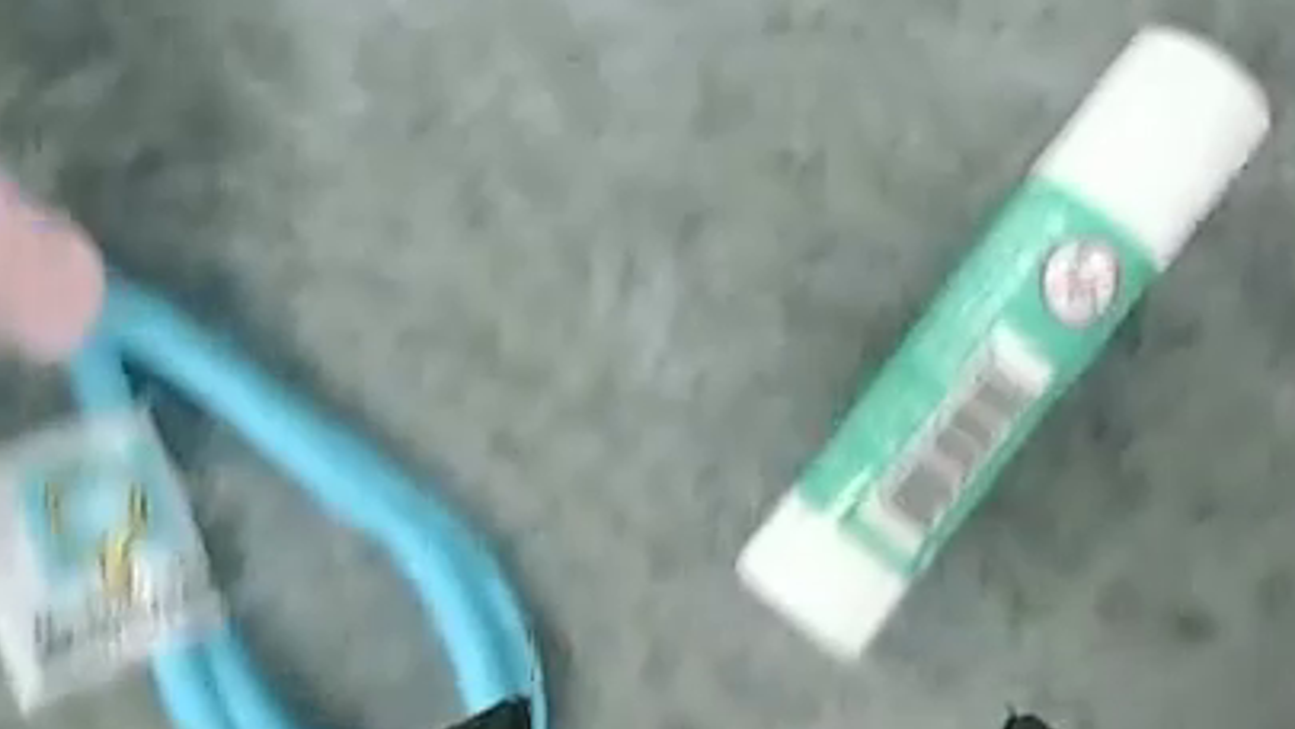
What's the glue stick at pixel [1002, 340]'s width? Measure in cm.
2.0 cm
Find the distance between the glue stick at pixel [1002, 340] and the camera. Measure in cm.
18.2 cm
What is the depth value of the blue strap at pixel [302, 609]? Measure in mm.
194 mm
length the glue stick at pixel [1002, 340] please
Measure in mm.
90 mm
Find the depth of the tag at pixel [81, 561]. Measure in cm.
19.3 cm
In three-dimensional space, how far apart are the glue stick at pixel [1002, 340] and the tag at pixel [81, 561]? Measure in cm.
12.4 cm
